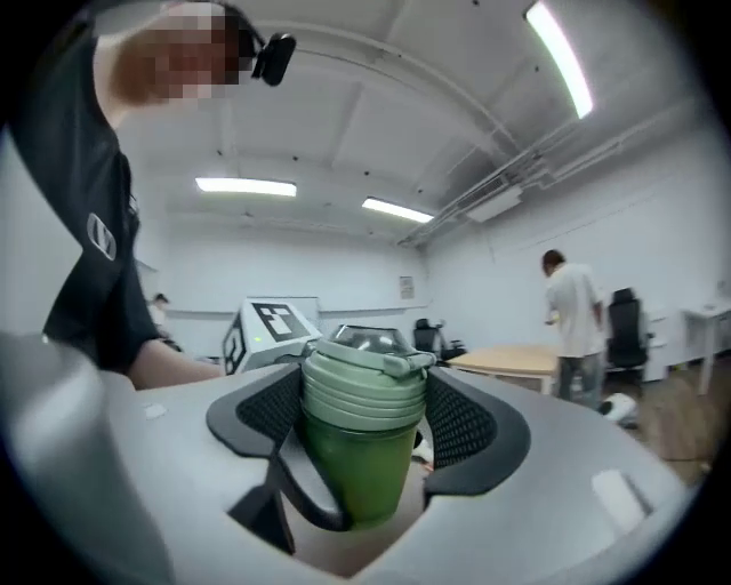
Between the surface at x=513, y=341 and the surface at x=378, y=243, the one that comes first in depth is the surface at x=513, y=341.
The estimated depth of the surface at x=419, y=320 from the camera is 3.29 m.
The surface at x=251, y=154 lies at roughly 1.80 m from the camera.
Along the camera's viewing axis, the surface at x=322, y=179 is 2.49 m out.
